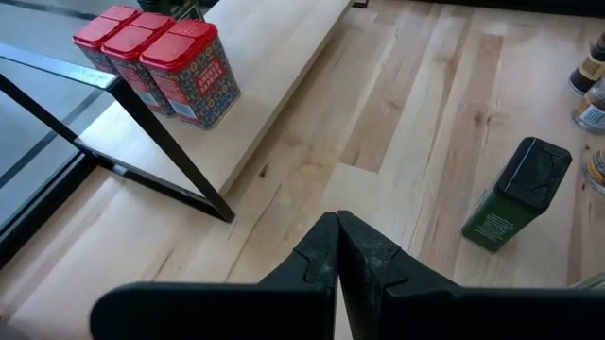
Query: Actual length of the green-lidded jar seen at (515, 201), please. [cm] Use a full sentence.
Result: The longest visible dimension of the green-lidded jar seen at (515, 201) is 9.6cm.
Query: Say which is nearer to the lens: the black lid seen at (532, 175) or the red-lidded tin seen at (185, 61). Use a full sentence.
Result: Comparing the black lid seen at (532, 175) with the red-lidded tin seen at (185, 61), the nearer to the camera is the black lid.
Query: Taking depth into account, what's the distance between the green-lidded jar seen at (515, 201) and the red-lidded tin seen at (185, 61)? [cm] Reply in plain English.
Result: Straight-line distance, the green-lidded jar seen at (515, 201) to the red-lidded tin seen at (185, 61): 27.1cm.
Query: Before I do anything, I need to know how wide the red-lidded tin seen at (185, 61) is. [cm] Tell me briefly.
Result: The red-lidded tin seen at (185, 61) measures 6.9cm across.
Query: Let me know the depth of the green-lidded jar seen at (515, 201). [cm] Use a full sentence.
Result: The green-lidded jar seen at (515, 201) has a depth from the camera of 19.8cm.
